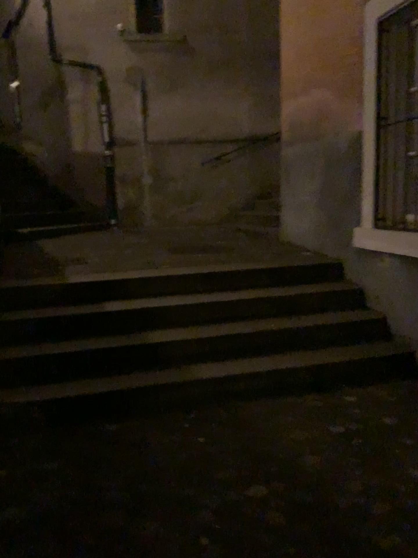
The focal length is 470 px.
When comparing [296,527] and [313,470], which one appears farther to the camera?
[313,470]

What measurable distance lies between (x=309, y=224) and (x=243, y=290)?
1193 millimetres

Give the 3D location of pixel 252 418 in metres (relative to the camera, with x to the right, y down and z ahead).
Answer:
(0.24, 0.79, 2.52)

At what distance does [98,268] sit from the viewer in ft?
13.0

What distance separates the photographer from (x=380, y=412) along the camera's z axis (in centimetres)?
254

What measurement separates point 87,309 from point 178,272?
79 centimetres

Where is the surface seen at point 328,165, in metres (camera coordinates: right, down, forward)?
(1.02, -0.91, 3.94)

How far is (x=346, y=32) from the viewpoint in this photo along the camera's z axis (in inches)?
141

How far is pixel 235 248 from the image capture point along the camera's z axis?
15.1 feet

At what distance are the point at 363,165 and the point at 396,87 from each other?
569 mm

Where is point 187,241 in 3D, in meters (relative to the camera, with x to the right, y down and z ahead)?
(-0.22, -0.33, 4.94)

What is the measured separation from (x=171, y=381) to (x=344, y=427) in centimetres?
100

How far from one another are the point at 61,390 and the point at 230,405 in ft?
3.16

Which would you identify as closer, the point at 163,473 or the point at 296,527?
the point at 296,527

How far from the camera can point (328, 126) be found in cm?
394

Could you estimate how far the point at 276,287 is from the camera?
3582 millimetres

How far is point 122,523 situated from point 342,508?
32.9 inches

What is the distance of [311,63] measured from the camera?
164 inches

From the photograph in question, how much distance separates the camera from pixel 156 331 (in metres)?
3.13

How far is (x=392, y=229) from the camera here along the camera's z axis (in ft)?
11.2
